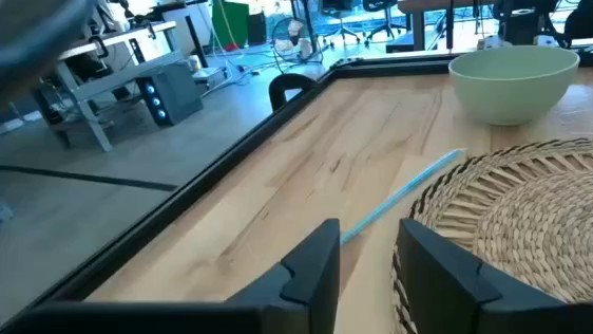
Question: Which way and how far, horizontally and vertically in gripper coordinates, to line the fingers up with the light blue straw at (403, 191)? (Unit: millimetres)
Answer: 56 millimetres to the right / 82 millimetres down

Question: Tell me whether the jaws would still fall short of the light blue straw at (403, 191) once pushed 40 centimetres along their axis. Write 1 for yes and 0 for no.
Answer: 0

